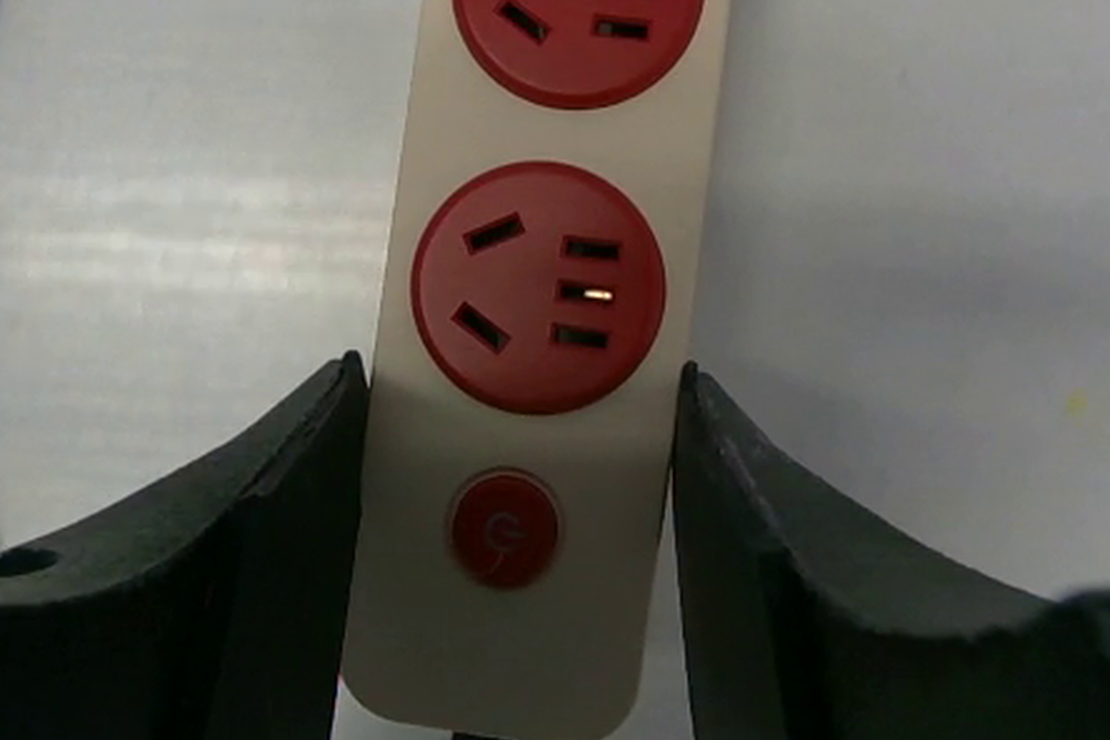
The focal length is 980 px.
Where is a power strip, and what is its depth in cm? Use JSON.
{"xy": [566, 121], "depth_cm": 13.5}
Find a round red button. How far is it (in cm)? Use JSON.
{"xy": [508, 531], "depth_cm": 13.2}
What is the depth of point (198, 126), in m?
0.167
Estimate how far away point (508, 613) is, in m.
0.133
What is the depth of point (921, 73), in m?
0.176
